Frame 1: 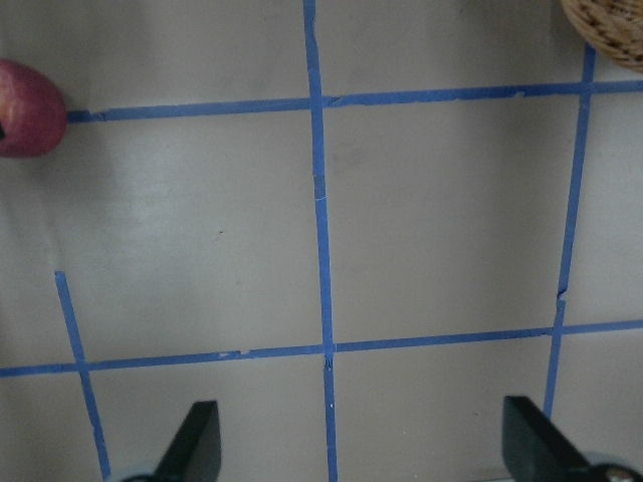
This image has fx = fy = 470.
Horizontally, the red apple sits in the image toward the left.
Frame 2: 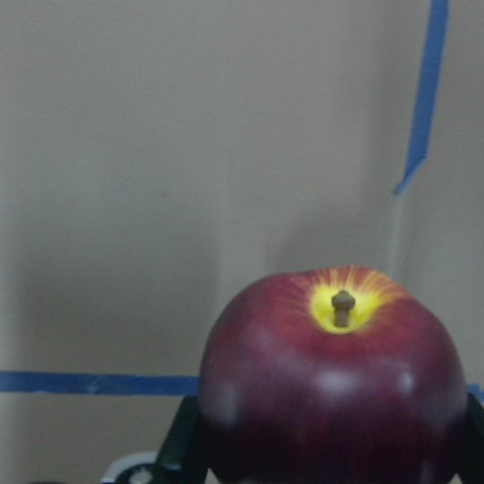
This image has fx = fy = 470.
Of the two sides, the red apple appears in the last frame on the right.
